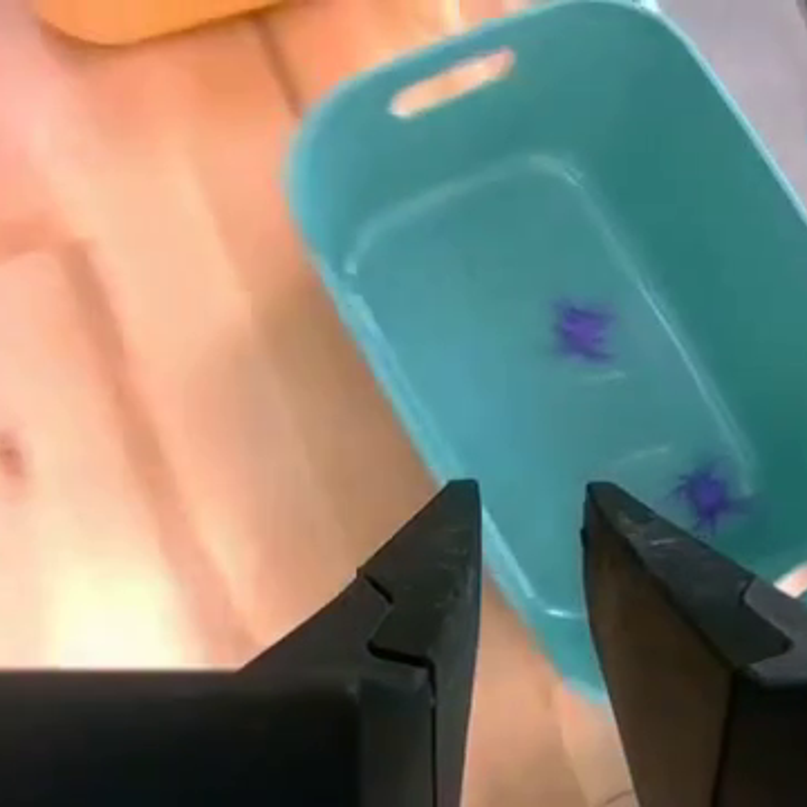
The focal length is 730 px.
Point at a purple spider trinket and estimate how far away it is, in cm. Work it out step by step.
Position in the image: (709, 494)
Opposite edges: (685, 473), (722, 518)
Size in pixels = sqrt((722 - 685)^2 + (518 - 473)^2) = 58 px
Actual size: about 2.3 cm
Depth = focal length * actual size / size in pixels = 730 * 2.3 / 58 = 28.9 cm
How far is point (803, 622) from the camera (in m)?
0.07
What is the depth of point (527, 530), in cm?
27.3
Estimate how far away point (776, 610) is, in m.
0.07
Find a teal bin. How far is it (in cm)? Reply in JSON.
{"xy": [604, 312], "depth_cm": 29.6}
